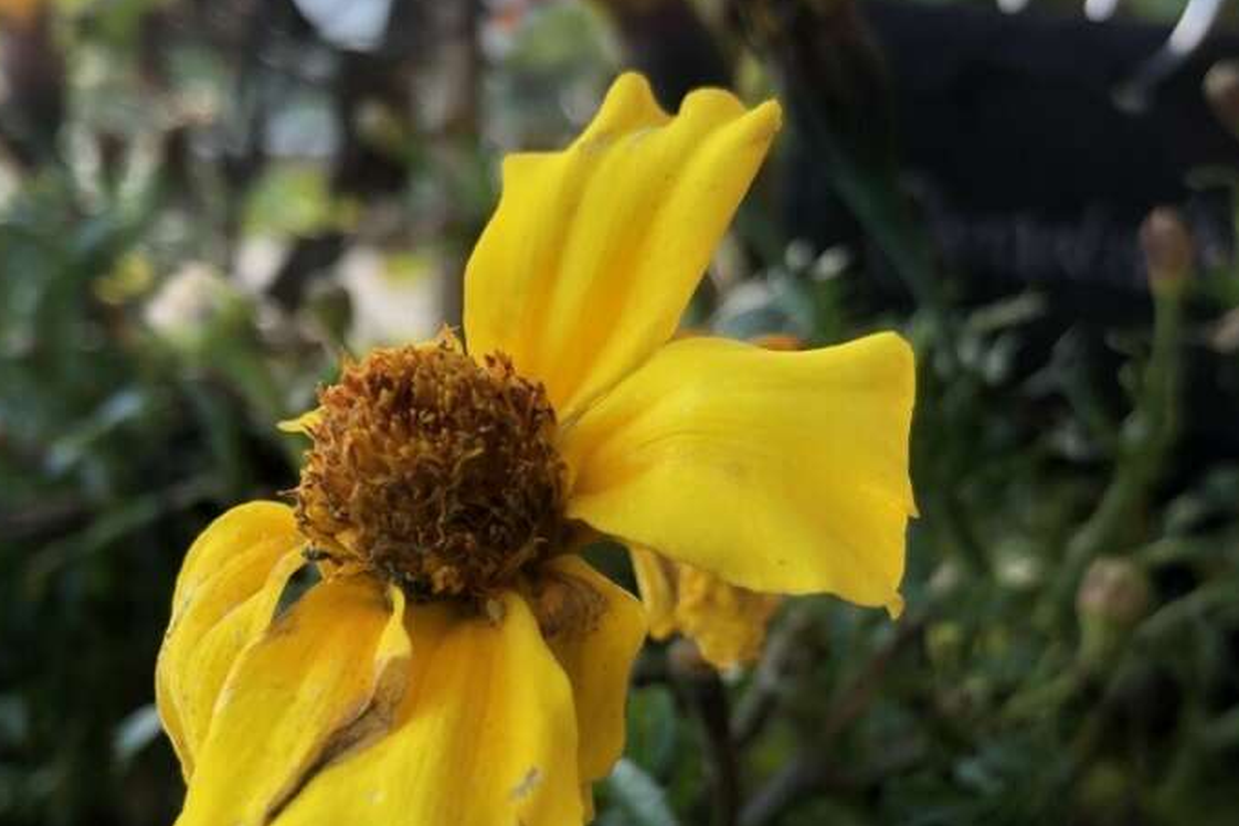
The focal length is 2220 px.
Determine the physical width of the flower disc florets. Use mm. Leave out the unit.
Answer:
16
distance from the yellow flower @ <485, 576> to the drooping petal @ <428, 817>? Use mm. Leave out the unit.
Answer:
18
